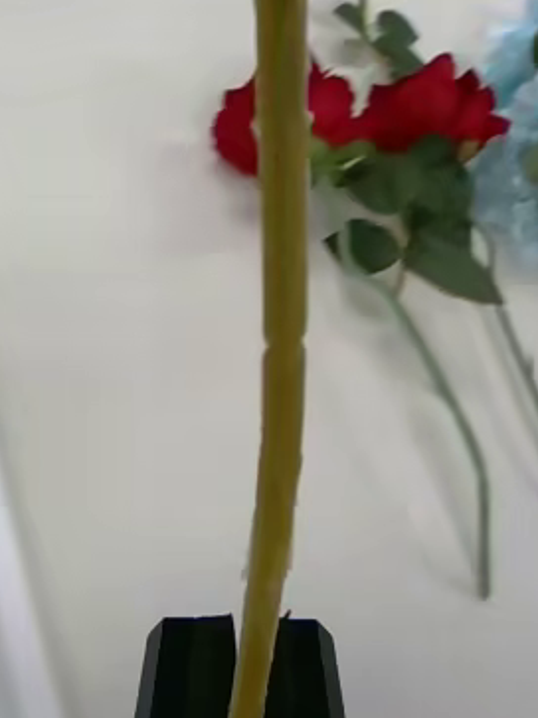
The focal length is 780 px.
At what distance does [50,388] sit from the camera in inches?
14.00

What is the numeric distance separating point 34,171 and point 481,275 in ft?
0.788

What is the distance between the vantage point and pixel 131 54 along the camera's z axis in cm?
46.1

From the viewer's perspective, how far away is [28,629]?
299 millimetres

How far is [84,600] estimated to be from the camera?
1.077 feet

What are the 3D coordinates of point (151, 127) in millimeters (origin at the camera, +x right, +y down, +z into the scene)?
(-70, -137, 444)

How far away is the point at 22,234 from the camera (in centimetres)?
38.0

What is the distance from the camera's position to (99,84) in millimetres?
440

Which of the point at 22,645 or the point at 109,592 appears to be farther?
the point at 109,592

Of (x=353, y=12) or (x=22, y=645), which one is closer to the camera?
(x=22, y=645)

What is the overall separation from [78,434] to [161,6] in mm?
301

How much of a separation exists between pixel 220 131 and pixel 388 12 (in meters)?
0.252

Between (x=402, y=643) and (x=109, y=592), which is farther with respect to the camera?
(x=402, y=643)

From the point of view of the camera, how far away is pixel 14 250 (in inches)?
14.75

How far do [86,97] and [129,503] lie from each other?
233 mm

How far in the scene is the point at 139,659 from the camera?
12.96 inches

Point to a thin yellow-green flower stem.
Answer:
(277, 374)

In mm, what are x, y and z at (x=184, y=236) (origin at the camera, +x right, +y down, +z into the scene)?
(-46, -68, 423)
